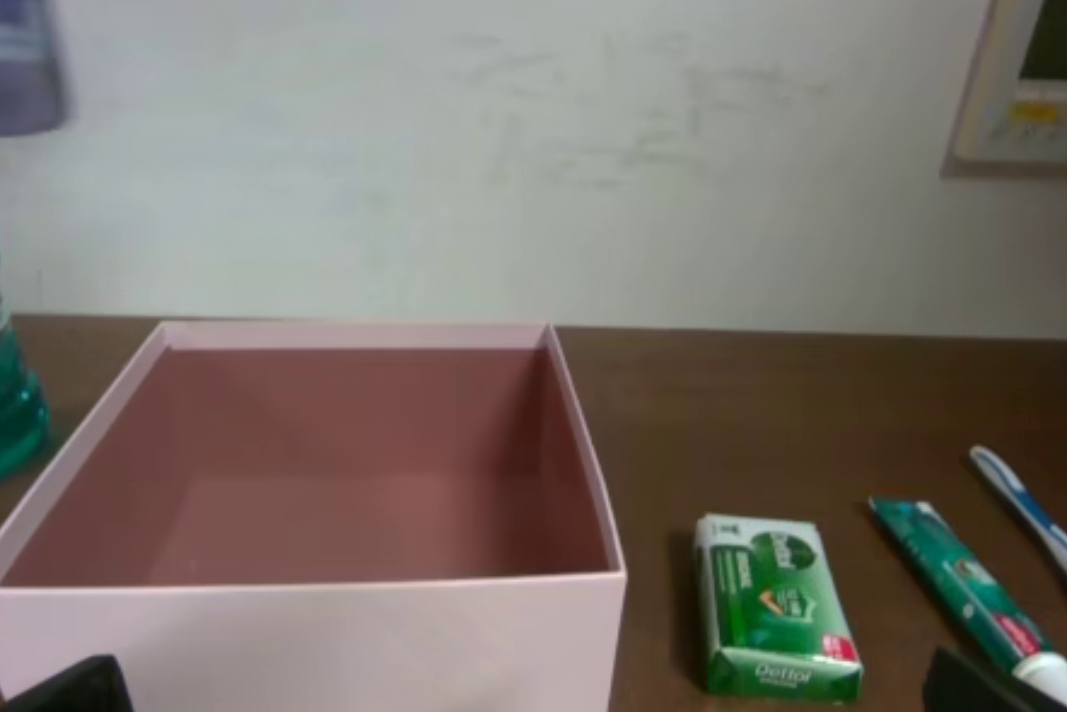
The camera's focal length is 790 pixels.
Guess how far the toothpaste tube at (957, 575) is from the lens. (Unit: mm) 351
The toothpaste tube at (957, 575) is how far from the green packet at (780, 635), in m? 0.109
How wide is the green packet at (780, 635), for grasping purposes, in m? 0.055
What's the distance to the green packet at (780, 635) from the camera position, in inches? 11.9
